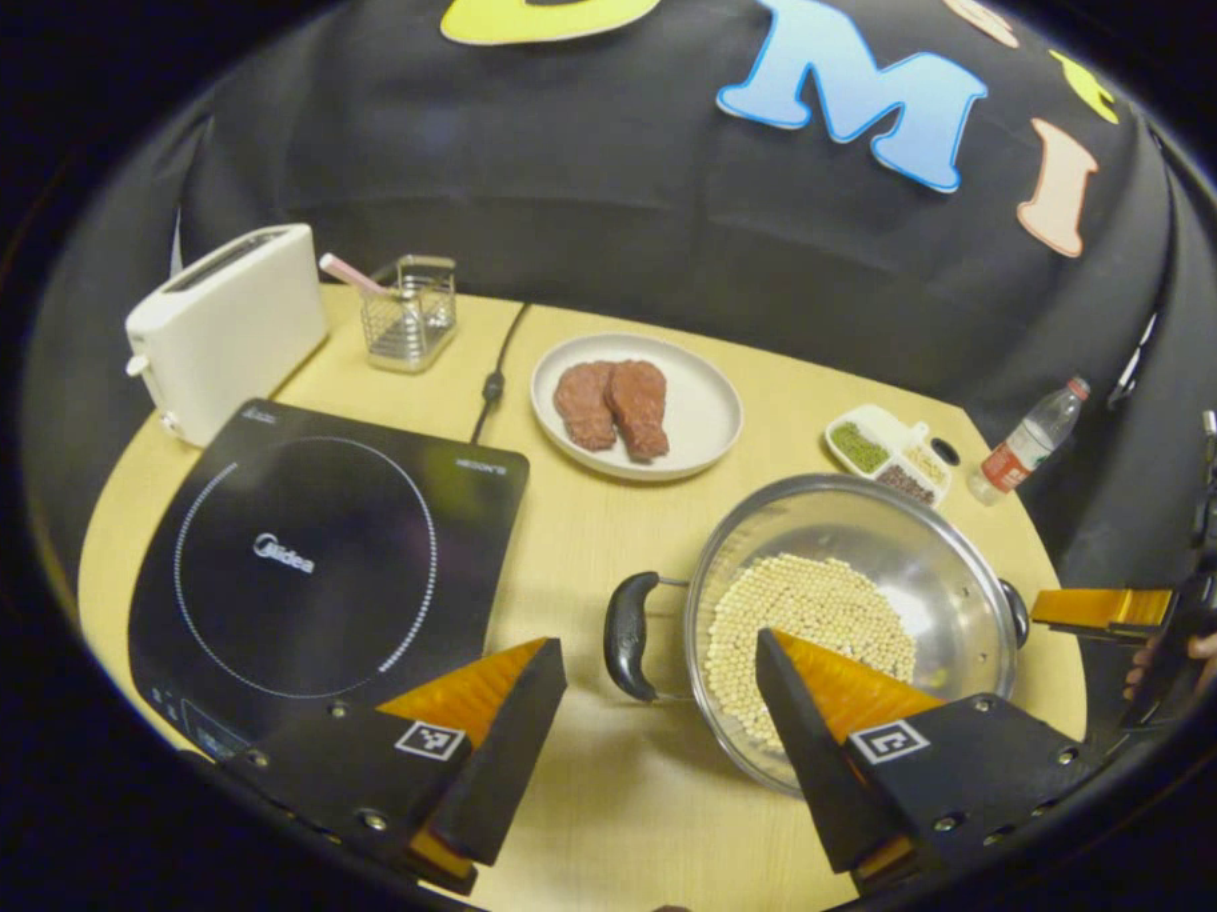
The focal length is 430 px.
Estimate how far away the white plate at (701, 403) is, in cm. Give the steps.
Physical size ≈ 21.9 cm
Edges: (532, 384), (739, 430)
Size in the image = √((739 - 532)² + (430 - 384)²) = 212 px
Depth = focal length × physical size / size in the image = 430 × 21.9 / 212 = 44.4 cm
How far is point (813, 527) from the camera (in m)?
0.34
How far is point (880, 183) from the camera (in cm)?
43.4
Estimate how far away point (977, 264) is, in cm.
50.7
